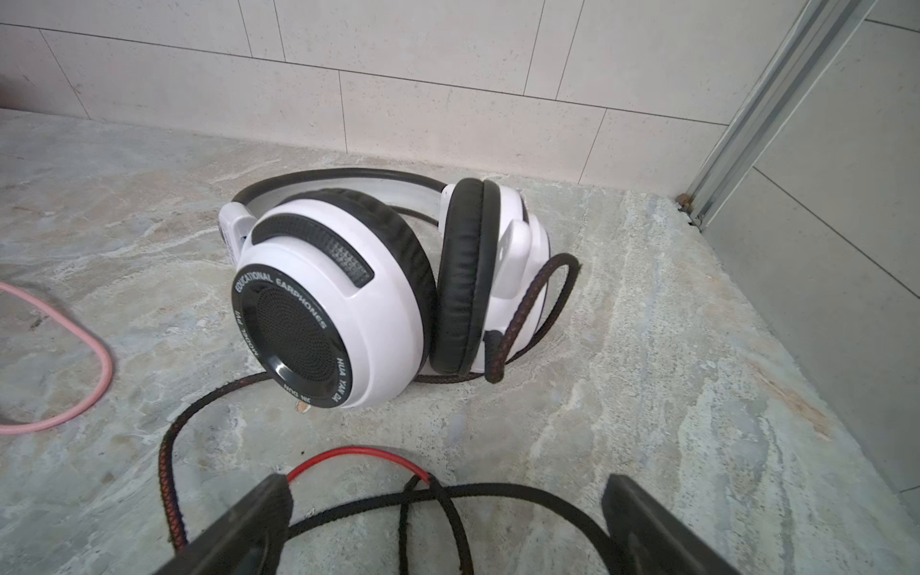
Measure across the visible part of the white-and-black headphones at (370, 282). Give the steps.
Actual span: about 14.5 cm
Edges: (232, 305), (549, 253)
Span in pixels = sqrt((549 - 232)^2 + (305 - 253)^2) = 321 px
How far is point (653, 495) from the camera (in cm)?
16.9
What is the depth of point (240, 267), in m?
0.135
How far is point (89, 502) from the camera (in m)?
0.144
